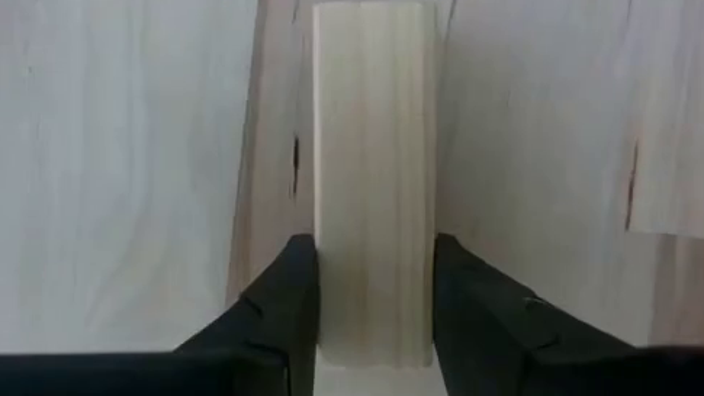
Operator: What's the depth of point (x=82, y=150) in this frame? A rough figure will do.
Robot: About 10 cm.
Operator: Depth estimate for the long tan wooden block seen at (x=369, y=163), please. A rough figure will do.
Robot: About 9 cm.
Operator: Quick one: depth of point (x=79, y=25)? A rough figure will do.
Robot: About 10 cm.
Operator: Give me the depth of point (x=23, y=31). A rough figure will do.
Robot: About 10 cm.
